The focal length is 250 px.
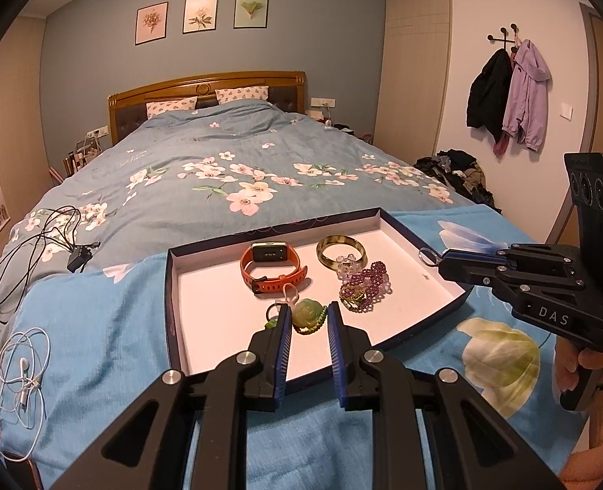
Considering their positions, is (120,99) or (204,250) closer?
(204,250)

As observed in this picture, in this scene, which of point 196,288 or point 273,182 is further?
point 273,182

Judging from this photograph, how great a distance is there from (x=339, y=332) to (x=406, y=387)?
0.125 ft

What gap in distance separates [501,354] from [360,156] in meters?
0.996

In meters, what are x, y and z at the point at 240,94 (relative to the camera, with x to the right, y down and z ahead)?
(-0.495, -1.199, 1.662)

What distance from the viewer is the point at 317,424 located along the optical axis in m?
0.146

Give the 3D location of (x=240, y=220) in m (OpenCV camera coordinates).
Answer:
(-0.123, -0.049, 0.483)

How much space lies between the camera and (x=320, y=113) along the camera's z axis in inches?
86.34

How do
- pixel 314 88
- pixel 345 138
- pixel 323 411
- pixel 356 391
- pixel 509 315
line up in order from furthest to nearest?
pixel 314 88
pixel 345 138
pixel 509 315
pixel 323 411
pixel 356 391

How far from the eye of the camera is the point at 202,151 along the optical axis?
824 millimetres

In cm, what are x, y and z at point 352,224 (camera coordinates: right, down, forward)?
(7.2, -3.0, 34.5)

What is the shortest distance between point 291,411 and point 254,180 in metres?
0.560

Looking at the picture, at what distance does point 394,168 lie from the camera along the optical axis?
0.907 metres

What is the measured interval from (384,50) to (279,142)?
1.981 m

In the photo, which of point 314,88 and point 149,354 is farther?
point 314,88

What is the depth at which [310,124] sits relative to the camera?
1521 mm

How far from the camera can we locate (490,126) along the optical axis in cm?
106.5

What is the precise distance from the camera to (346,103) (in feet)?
7.257

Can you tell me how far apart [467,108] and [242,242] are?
5.985 ft

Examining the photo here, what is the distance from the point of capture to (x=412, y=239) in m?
0.307

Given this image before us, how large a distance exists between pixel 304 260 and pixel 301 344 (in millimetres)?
115

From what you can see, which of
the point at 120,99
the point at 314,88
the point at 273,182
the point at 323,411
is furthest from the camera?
the point at 314,88

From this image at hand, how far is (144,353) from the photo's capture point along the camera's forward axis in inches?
6.94
